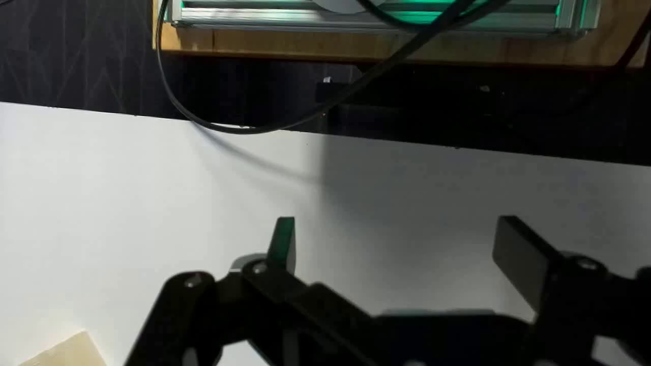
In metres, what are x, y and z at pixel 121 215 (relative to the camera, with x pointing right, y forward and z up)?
(-0.236, 0.428, -0.035)

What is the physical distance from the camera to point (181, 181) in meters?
0.400

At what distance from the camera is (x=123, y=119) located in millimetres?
411

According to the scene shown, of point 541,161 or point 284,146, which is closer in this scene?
point 541,161

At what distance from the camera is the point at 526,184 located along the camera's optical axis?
12.18 inches

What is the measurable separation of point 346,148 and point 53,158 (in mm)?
357

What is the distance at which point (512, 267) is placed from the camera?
0.479 ft

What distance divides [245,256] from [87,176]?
0.220 metres

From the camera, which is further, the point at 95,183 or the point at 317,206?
the point at 95,183

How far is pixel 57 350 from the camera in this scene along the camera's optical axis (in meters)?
0.414

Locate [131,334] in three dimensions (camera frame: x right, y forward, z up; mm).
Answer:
(-234, 446, -179)

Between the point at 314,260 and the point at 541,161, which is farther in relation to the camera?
the point at 314,260

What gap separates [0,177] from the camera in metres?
0.472

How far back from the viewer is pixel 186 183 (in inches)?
15.70

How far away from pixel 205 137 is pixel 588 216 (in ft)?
1.162

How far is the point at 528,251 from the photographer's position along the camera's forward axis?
135 mm

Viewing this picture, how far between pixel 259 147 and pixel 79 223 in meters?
0.255

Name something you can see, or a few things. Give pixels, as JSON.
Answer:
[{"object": "black cable", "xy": [244, 129]}]
